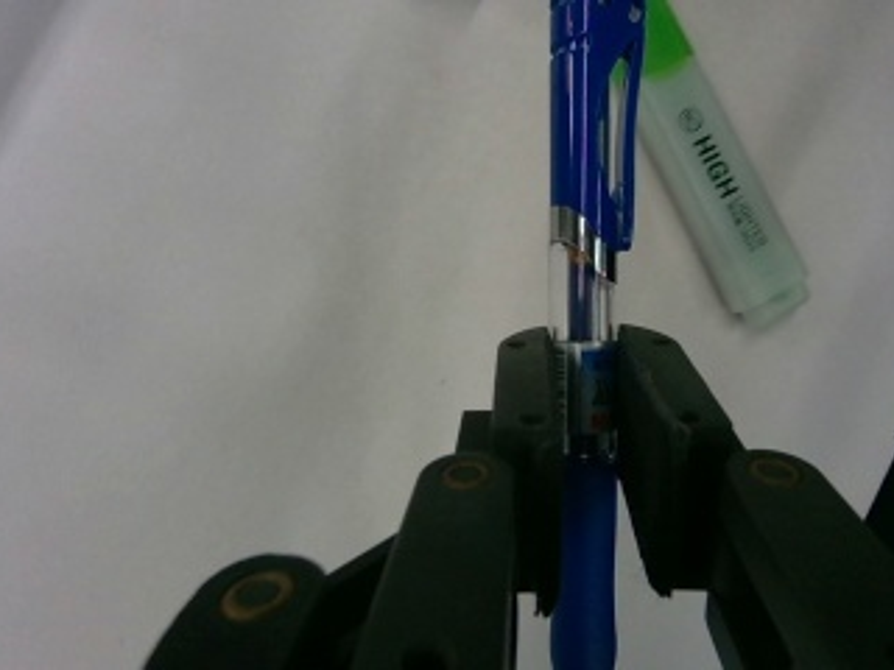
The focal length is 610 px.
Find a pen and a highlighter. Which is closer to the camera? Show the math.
Pen: pixel (593, 154), depth ~ 8.4 cm
Highlighter: pixel (722, 196), depth ~ 17.7 cm
Compare the depths: 8.4 < 17.7
Closer: pen
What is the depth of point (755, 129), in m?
0.19
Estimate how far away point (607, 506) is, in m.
0.09
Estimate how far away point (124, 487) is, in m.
0.17
